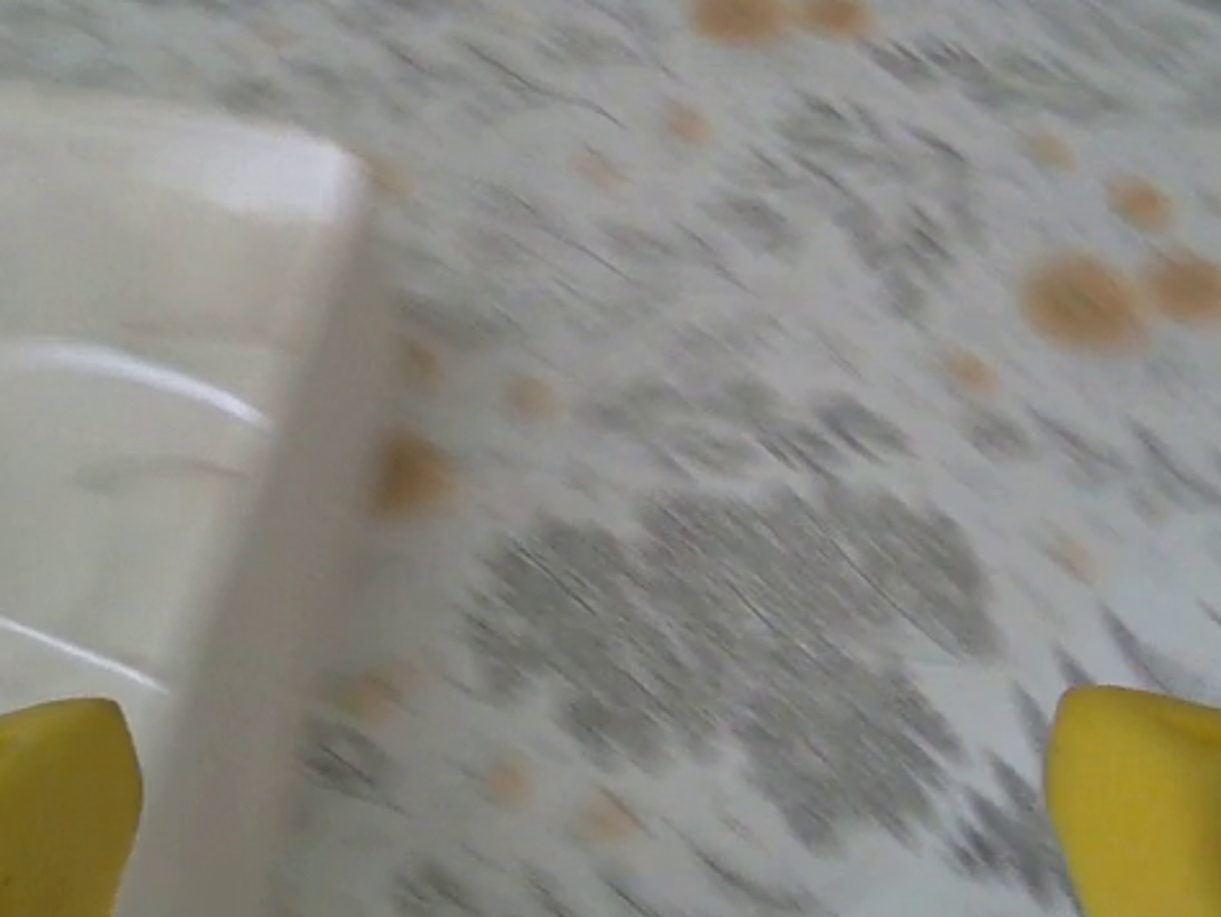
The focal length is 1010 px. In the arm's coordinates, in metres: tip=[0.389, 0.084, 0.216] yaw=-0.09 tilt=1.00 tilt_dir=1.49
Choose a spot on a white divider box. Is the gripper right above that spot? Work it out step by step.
White divider box: at (70, 333)
Going straight down, the gripper lands at: (602, 897)
Offset right in the picture ≈ -0.177 m
Offset up in the picture ≈ 0.173 m
Picture right, in the arm's axes = (cos(yaw), sin(yaw)) = (cos(-0.09), sin(-0.09)) = (0.996, -0.090)
Picture up, in the arm's axes = (-sin(yaw), cos(yaw)) = (0.090, 0.996)
Move = offset right · picture right + offset up · picture up = -0.177 · (0.996, -0.090) + 0.173 · (0.090, 0.996) = (-0.161, 0.188) m
New position = tip + move = (0.389, 0.084) + (-0.161, 0.188) = (0.228, 0.272) m
Distance to move = √((-0.161)² + 0.188²) = 0.248 m
Lined up (within 0.02 m)? 0.248 ≥ 0.02, so no
